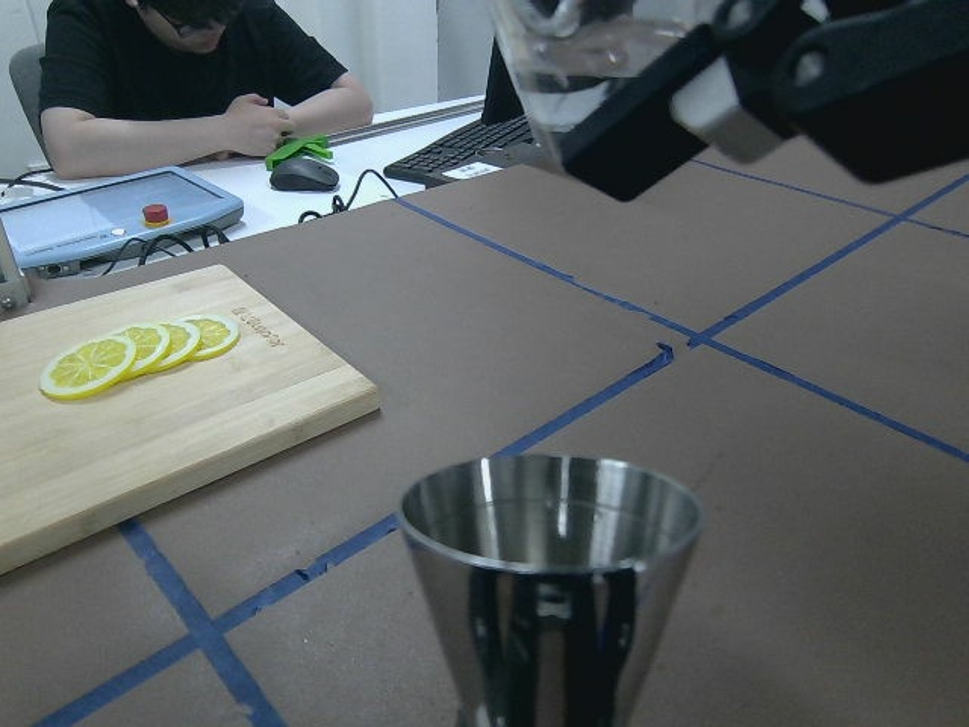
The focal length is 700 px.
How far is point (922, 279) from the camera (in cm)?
64.1
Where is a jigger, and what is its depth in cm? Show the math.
Pixel: (553, 606)
Edges: (423, 590), (676, 590)
Apparent size = 676 - 423 = 253 px
Real size ≈ 3.7 cm
Distance from the camera = focal length · real size / apparent size = 700 · 3.7 / 253 = 10.2 cm
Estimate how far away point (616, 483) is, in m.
0.132
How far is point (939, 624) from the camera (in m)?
0.322
